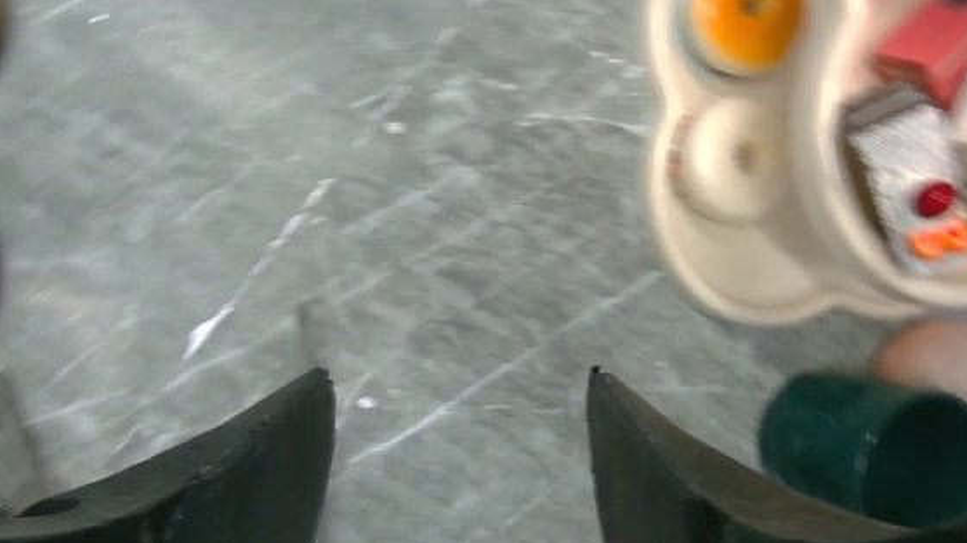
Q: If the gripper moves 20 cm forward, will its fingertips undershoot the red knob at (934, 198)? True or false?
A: false
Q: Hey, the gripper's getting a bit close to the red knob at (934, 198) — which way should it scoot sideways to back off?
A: left
